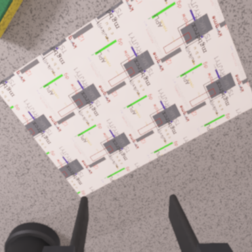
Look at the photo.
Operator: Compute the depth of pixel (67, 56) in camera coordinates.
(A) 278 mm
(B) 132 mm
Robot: A
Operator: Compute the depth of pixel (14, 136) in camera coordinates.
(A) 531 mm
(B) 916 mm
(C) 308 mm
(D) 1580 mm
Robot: C
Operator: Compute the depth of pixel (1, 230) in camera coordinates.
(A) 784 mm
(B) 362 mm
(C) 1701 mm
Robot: B
